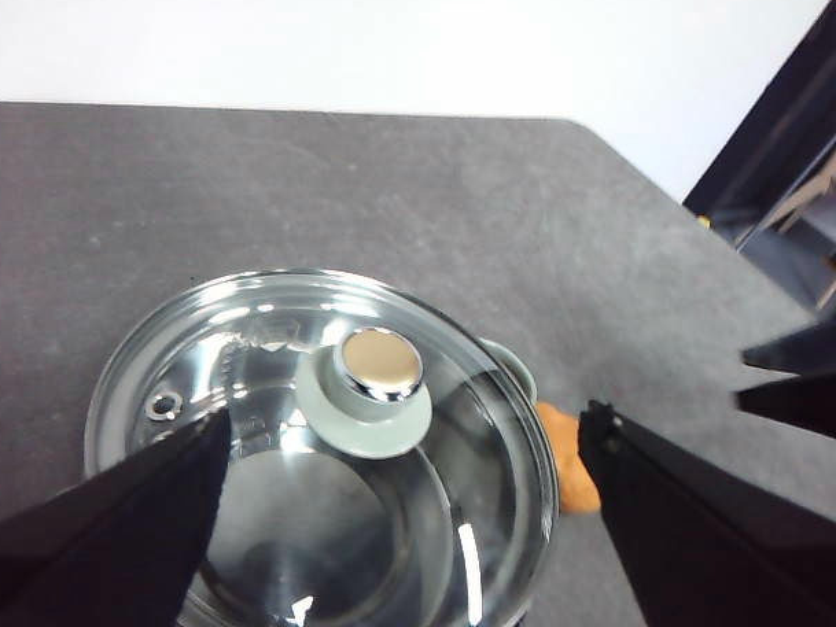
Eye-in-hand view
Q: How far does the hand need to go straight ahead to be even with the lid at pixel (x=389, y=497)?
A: Around 25 cm to go.
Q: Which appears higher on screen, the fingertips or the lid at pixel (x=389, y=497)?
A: The fingertips are higher in the image.
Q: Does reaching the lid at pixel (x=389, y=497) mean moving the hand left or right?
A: Should be left.
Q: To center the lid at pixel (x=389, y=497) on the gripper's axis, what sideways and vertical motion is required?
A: Move 1 cm left and 22 cm down.
